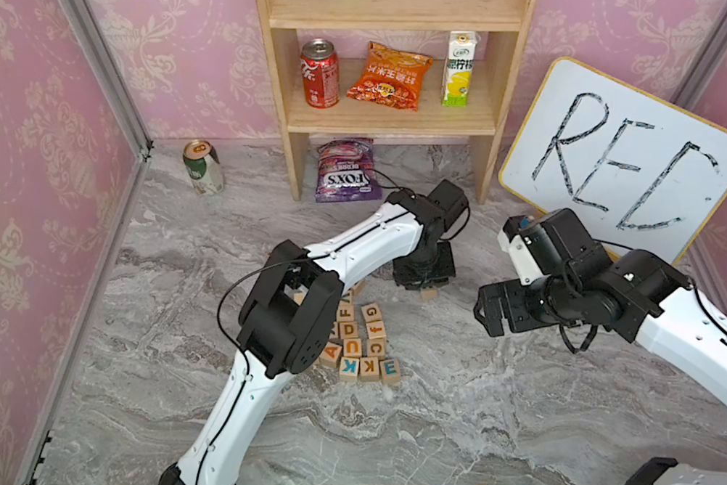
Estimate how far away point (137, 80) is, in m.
1.140
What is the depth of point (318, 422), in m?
0.848
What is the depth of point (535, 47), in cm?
107.0
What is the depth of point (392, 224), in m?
0.702
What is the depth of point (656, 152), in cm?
88.3
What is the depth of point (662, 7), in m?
1.003
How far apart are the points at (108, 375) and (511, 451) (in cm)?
66.2
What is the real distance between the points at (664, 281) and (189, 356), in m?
0.738
